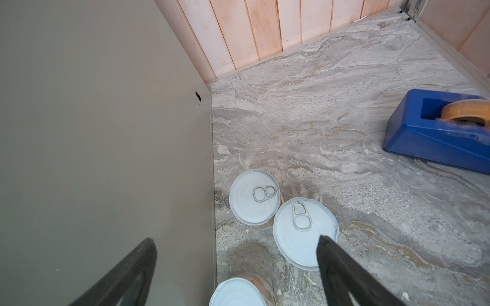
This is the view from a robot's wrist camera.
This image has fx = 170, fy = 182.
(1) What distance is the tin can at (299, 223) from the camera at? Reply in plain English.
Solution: The camera sees the tin can at (299, 223) at a depth of 21.1 centimeters.
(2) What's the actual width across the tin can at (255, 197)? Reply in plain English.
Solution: In reality, the tin can at (255, 197) is 7.4 centimeters wide.
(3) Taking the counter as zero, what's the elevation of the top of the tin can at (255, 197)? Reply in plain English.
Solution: Measured up from the counter, the highest point of the tin can at (255, 197) is at 6.3 centimeters.
